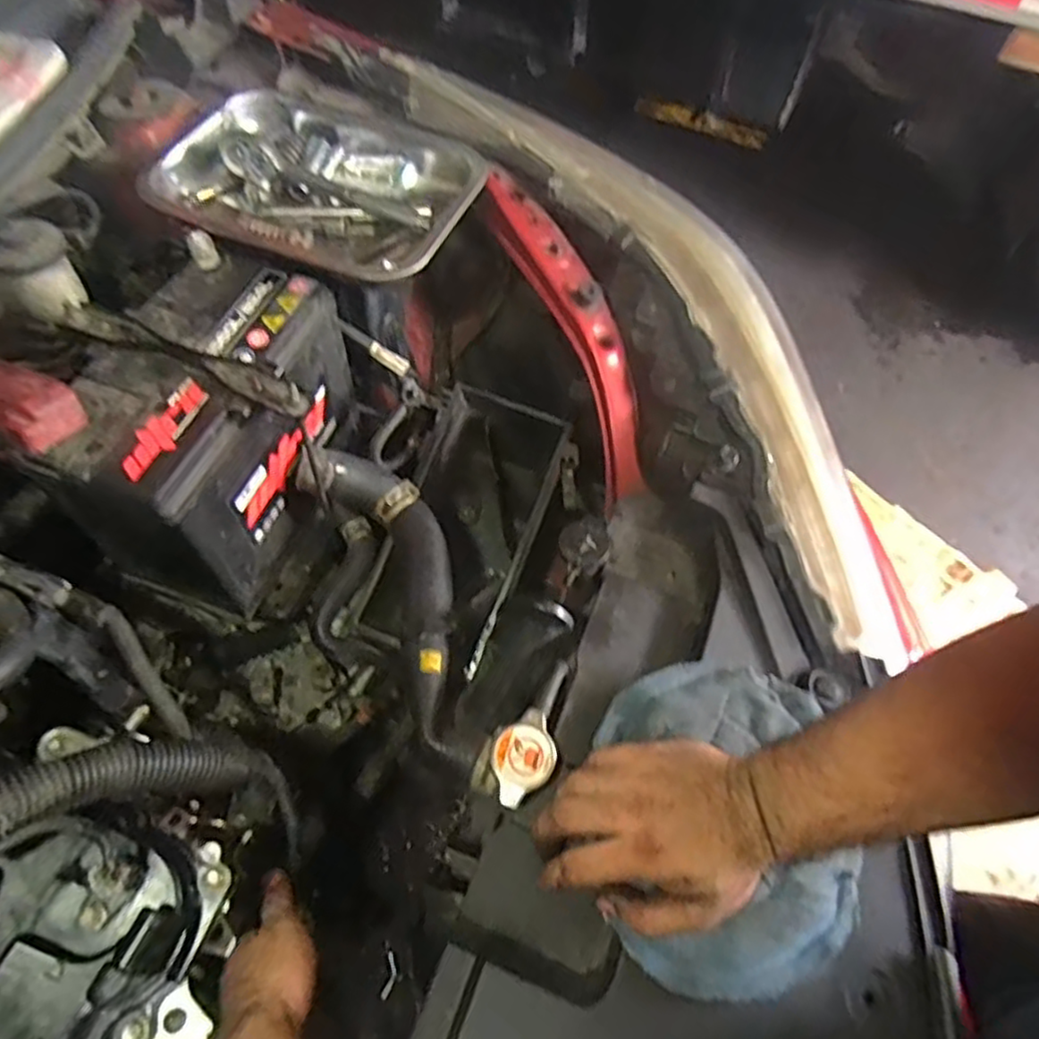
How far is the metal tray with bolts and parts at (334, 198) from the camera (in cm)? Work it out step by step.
Edge pixels: (180, 140), (454, 228)
True size ≈ 24.9 cm
Size in the image = √((454 - 180)² + (228 - 140)²) = 288 px
Focal length ≈ 680 px
Depth = focal length · true size / size in the image = 680 · 24.9 / 288 = 58.8 cm
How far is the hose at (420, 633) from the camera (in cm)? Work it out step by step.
Edge pixels: (315, 454), (471, 777)
True size ≈ 29.4 cm
Size in the image = √((471 - 315)² + (777 - 454)²) = 359 px
Depth = focal length · true size / size in the image = 680 · 29.4 / 359 = 55.7 cm
